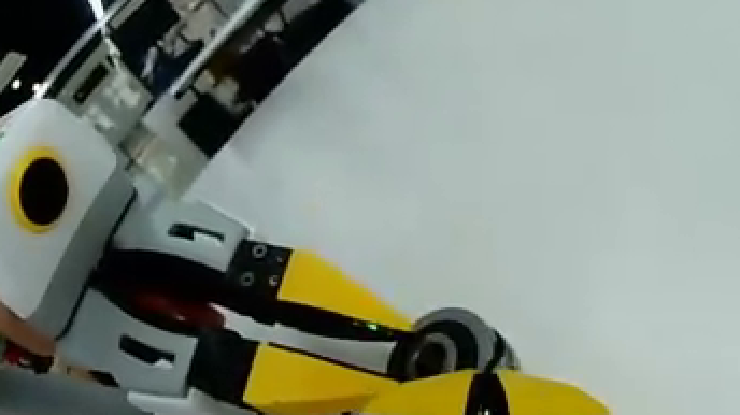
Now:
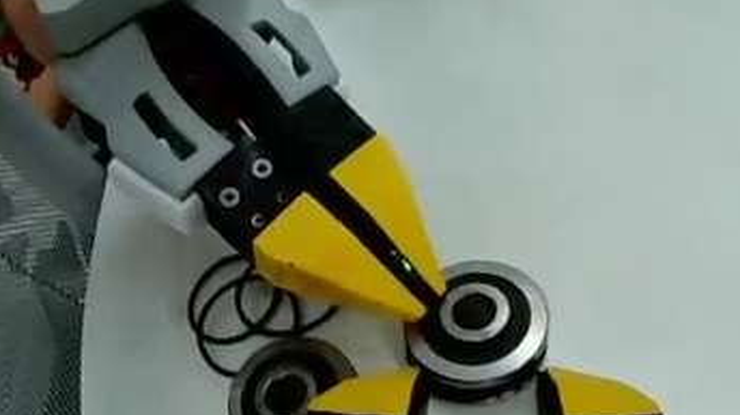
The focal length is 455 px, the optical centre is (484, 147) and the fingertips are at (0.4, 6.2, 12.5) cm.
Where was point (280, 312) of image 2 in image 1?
out of view
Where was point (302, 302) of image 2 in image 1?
out of view
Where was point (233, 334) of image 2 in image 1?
out of view
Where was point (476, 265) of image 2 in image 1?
[424, 320]
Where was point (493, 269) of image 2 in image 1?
[437, 317]
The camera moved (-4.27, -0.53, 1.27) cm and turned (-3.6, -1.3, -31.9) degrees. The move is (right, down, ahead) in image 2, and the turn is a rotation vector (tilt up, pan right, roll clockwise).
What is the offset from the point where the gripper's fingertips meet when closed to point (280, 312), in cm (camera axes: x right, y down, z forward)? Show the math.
Same point in image 1: out of view, so can't triangulate
Estimated depth ≈ 14.6 cm
Right of the camera ≈ -7.4 cm
Down from the camera ≈ 6.0 cm
Offset = (right, down, depth) - fingertips = (-7.4, 6.0, 14.6) - (0.4, 6.2, 12.5) = (-7.8, -0.2, 2.1) cm
Is that point where the fingertips would close? no
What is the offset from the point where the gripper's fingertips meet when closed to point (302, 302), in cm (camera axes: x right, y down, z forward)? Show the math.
Same point in image 1: out of view, so can't triangulate
Estimated depth ≈ 14.9 cm
Right of the camera ≈ -6.6 cm
Down from the camera ≈ 5.6 cm
Offset = (right, down, depth) - fingertips = (-6.6, 5.6, 14.9) - (0.4, 6.2, 12.5) = (-7.0, -0.6, 2.4) cm
Is that point where the fingertips would close? no
